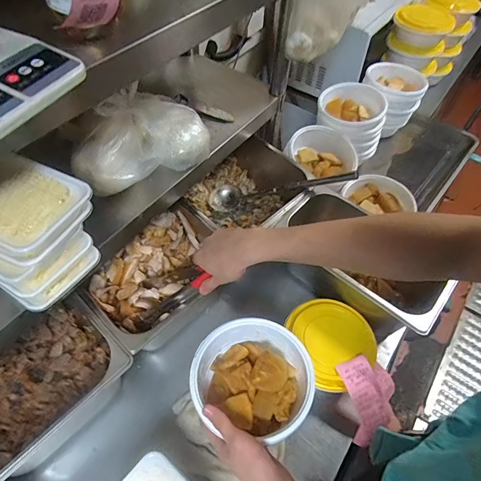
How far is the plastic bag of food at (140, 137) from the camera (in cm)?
59.7
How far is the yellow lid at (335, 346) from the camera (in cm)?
66.4
